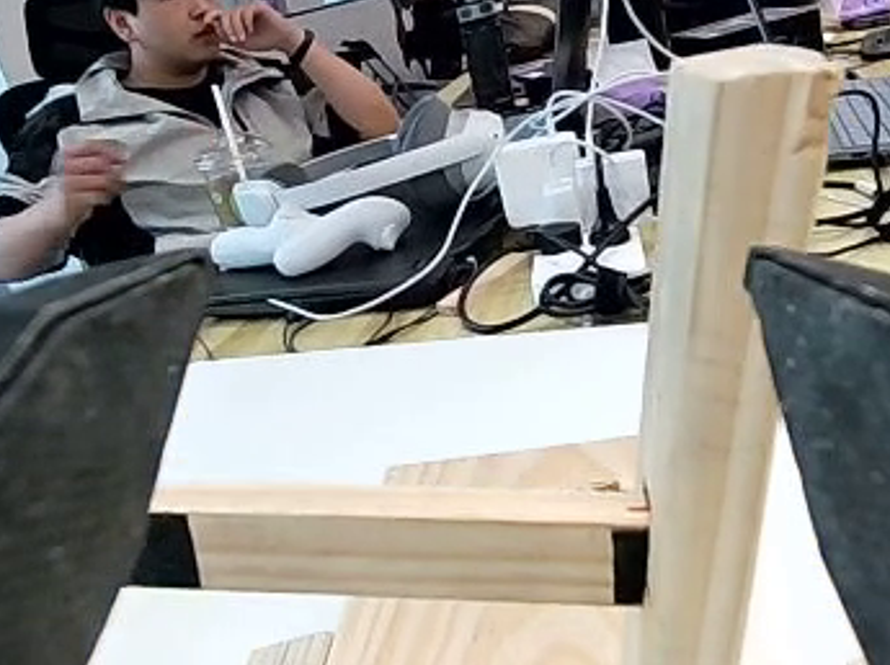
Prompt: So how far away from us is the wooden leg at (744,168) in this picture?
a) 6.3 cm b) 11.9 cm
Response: b) 11.9 cm

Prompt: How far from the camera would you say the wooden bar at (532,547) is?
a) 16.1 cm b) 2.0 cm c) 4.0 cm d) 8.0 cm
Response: a) 16.1 cm

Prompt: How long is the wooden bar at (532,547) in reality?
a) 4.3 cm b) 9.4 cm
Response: b) 9.4 cm

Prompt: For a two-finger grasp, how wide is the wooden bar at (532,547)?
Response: 2.3 cm.

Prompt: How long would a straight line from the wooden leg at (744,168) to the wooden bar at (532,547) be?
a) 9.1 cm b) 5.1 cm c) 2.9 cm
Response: a) 9.1 cm

